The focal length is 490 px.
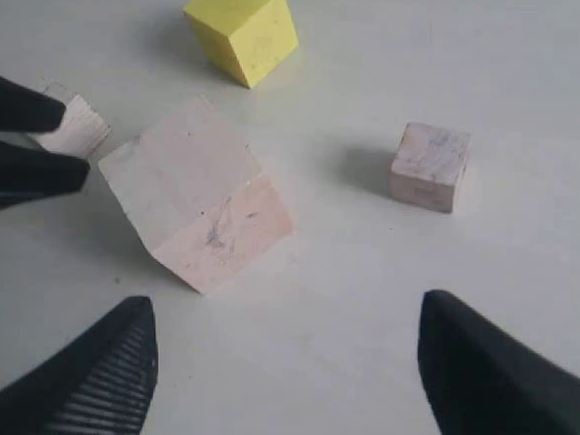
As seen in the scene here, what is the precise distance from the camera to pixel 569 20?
36.6 centimetres

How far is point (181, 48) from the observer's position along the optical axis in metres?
0.45

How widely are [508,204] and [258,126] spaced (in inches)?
7.49

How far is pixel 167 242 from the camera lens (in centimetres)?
26.5

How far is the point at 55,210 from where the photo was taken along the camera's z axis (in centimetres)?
40.1

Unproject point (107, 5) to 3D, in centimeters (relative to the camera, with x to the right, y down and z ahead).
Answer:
(-19.3, -22.4, 51.0)

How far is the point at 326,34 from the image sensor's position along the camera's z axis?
41.7 centimetres

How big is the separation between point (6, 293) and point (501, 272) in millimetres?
351

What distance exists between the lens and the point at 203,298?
0.34 m

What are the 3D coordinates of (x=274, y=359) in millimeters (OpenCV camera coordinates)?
(-9, 87, 305)

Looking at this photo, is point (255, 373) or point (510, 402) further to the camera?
point (255, 373)

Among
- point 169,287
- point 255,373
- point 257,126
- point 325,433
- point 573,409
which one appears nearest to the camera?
point 573,409

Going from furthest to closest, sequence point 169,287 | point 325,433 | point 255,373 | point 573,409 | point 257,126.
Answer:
point 257,126 → point 169,287 → point 255,373 → point 325,433 → point 573,409

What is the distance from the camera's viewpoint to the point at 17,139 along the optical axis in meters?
0.45

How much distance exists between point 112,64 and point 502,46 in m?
0.35

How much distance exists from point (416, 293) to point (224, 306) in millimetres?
123

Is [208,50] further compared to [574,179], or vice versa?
[208,50]

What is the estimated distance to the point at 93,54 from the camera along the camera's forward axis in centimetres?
47.9

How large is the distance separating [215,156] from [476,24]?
9.64 inches

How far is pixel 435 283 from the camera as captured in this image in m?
0.30

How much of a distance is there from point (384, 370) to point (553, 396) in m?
0.22

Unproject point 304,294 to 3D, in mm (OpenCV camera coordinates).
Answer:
(9, 49, 319)

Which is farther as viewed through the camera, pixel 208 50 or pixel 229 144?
pixel 208 50
